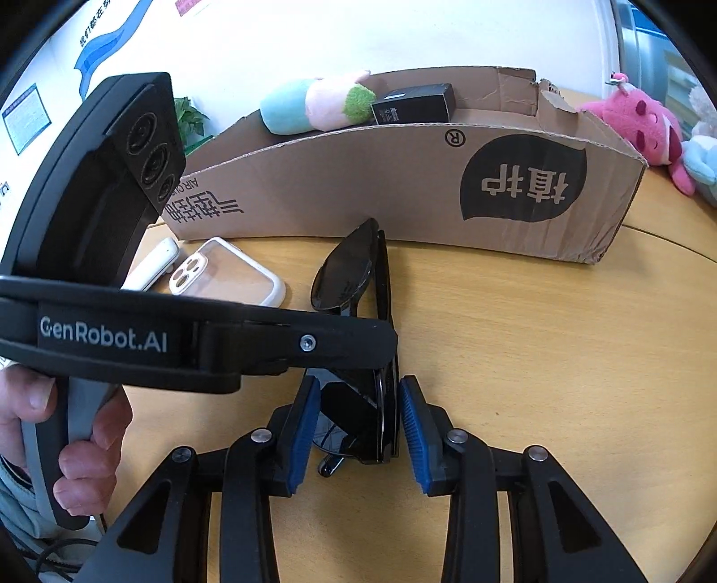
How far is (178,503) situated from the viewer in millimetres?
43

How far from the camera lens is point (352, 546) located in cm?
8.9

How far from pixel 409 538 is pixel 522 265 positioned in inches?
6.36

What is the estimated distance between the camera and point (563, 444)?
0.290 feet

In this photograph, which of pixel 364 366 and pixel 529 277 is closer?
pixel 364 366

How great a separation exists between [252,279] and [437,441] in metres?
0.182

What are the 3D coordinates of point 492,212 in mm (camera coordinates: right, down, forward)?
(74, -55, 133)

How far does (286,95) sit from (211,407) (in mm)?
413

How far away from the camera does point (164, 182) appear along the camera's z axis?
100 millimetres

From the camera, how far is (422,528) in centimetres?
8.8

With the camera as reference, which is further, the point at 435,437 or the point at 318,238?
the point at 318,238

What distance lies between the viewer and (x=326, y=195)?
166 millimetres

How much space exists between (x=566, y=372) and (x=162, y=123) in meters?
0.215

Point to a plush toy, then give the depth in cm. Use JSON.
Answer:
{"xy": [318, 105], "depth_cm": 31.0}

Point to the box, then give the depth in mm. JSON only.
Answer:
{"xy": [403, 197], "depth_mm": 148}

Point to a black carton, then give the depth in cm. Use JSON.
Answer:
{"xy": [412, 105], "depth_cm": 27.4}

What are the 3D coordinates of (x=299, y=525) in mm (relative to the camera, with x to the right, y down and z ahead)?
(-28, 101, 99)

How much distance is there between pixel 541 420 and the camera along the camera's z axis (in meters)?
0.099

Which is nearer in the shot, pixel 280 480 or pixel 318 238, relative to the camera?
pixel 280 480

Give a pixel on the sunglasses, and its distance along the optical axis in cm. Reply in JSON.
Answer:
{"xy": [354, 273], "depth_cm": 13.3}

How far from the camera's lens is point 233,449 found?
0.067 meters
